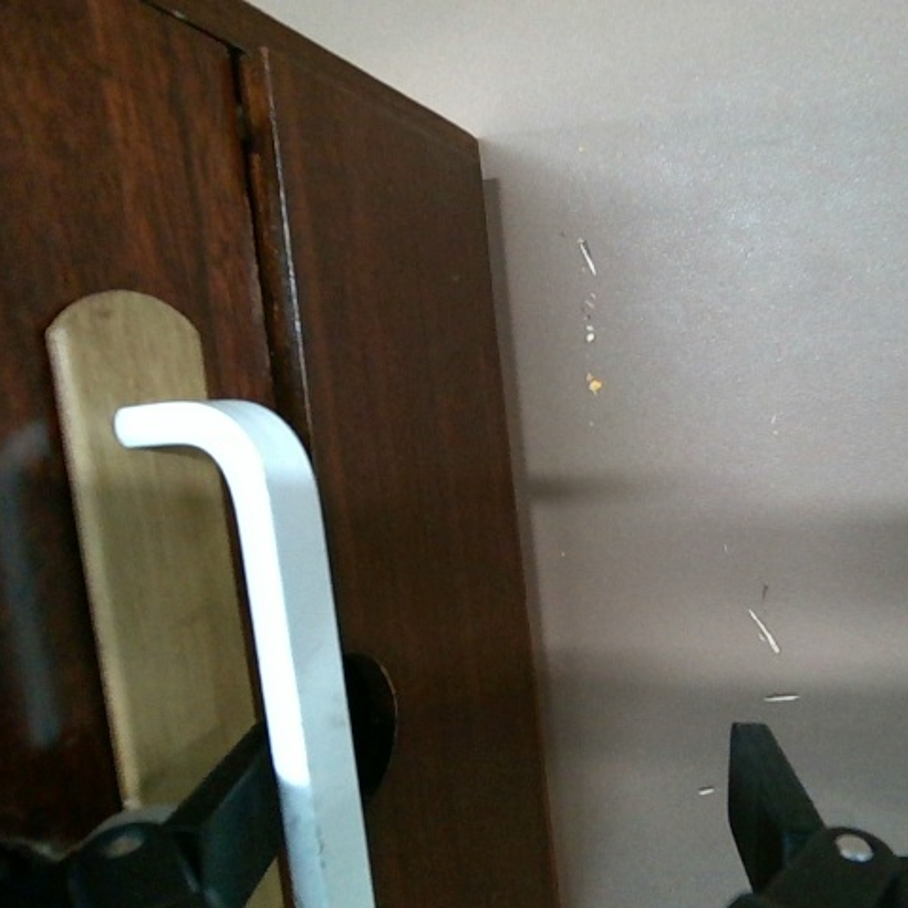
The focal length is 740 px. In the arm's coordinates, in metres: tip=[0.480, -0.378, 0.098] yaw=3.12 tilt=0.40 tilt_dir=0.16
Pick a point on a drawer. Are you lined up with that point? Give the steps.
Drawer: at (8, 284)
Where the gripper would land: (647, 590)
Gap right in the image ≈ -0.055 m
Gap up in the image ≈ 0.098 m
Image right, in the arm's axes = (cos(yaw), sin(yaw)) = (cos(3.12), sin(3.12)) = (-1.000, 0.022)
Image up, in the arm's axes = (-sin(yaw), cos(yaw)) = (-0.022, -1.000)
Move = gap right · image right + gap up · image up = -0.055 · (-1.000, 0.022) + 0.098 · (-0.022, -1.000) = (0.053, -0.099) m
New position = tip + move = (0.480, -0.378) + (0.053, -0.099) = (0.533, -0.477) m
Distance to move = √(0.053² + (-0.099)²) = 0.112 m
Lined up (within 0.02 m)? 0.112 ≥ 0.02, so no
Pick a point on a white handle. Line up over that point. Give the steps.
White handle: at (294, 627)
Where the gripper would land: (647, 590)
Gap right in the image ≈ -0.018 m
Gap up in the image ≈ 0.041 m, after correcting for the viewing angle (in raw pixels, the point is below the landing spot)
Image right, in the arm's axes = (cos(yaw), sin(yaw)) = (cos(3.12), sin(3.12)) = (-1.000, 0.022)
Image up, in the arm's axes = (-sin(yaw), cos(yaw)) = (-0.022, -1.000)
Move = gap right · image right + gap up · image up = -0.018 · (-1.000, 0.022) + 0.041 · (-0.022, -1.000) = (0.017, -0.041) m
New position = tip + move = (0.480, -0.378) + (0.017, -0.041) = (0.497, -0.419) m
Distance to move = √(0.017² + (-0.041)²) = 0.044 m
Lined up already (within 0.02 m)? 0.044 ≥ 0.02, so no
